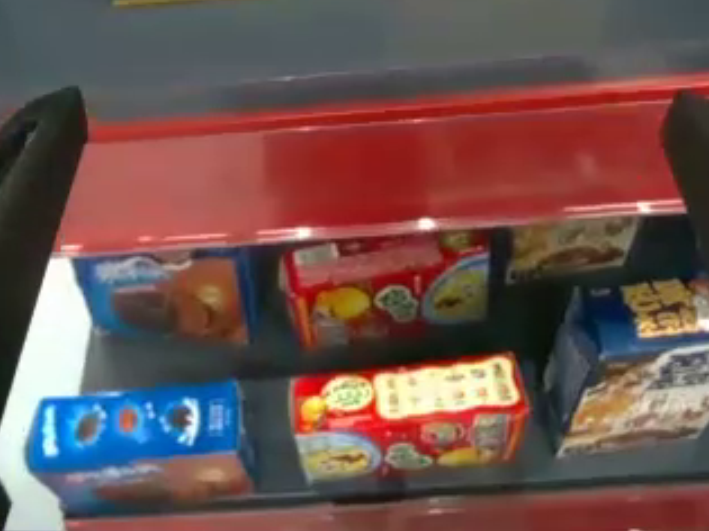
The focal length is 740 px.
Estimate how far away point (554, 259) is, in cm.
51.2
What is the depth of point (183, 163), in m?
0.20
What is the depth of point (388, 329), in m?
0.55
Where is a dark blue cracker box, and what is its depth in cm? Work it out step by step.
Position in the image: (136, 448)
Endpoints: (27, 461), (244, 438)
Span in pixels = √((244 − 27)² + (461 − 438)²) = 218 px
True span ≈ 13.0 cm
Distance from the camera = focal length × true span / span in pixels = 740 × 13.0 / 218 = 44.1 cm
